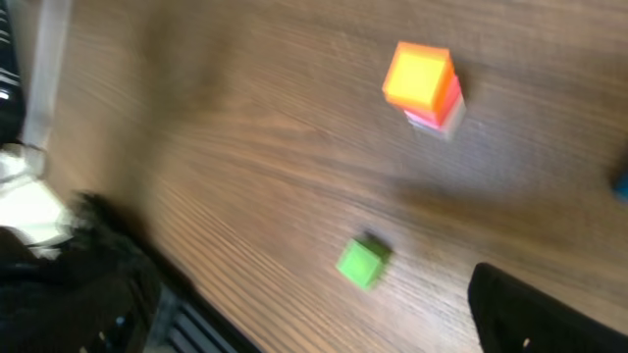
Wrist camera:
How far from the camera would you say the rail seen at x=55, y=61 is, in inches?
It's about 22.4 in away.
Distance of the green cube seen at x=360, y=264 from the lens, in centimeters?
24.2 cm or so.
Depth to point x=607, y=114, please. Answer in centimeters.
Roughly 19.0 cm from the viewpoint.
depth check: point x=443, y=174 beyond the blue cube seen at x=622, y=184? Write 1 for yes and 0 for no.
1
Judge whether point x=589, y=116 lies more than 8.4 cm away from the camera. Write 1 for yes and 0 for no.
1
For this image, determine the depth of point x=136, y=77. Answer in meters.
It's 0.476 m away.
